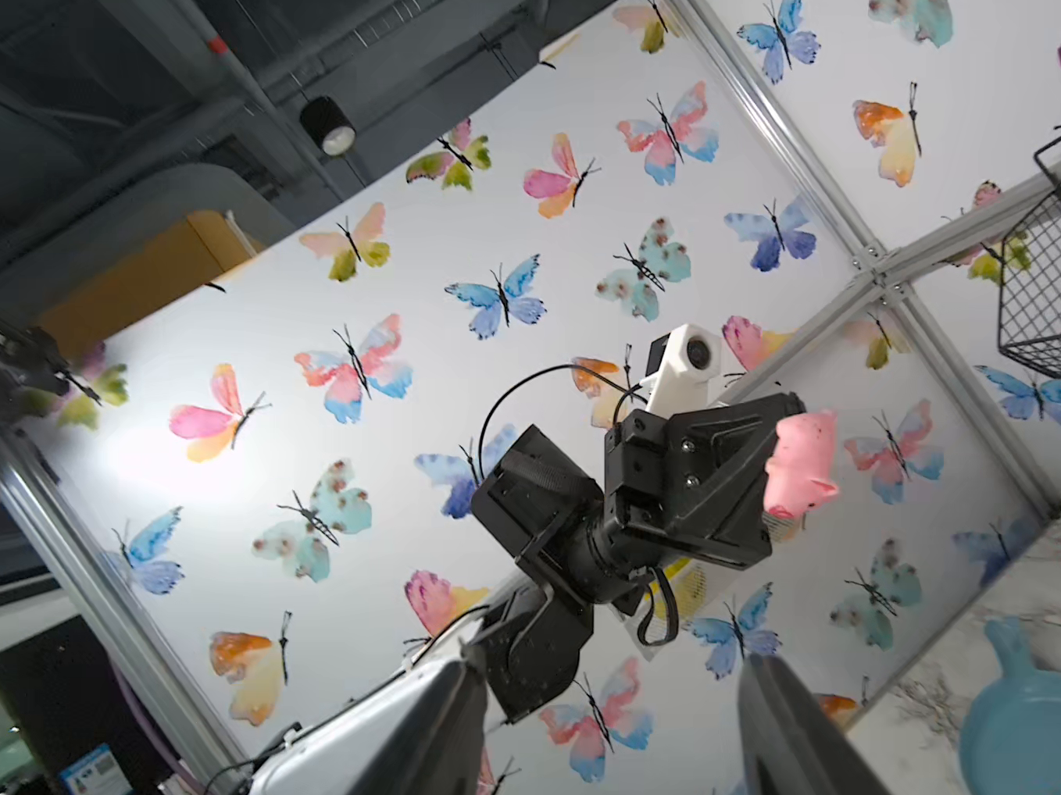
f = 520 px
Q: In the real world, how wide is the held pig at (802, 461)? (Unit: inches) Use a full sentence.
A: A grasp on the held pig at (802, 461) requires a jaw opening of about 1.1 in.
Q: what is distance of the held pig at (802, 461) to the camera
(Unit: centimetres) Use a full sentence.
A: The held pig at (802, 461) is at a depth of 23.1 cm.
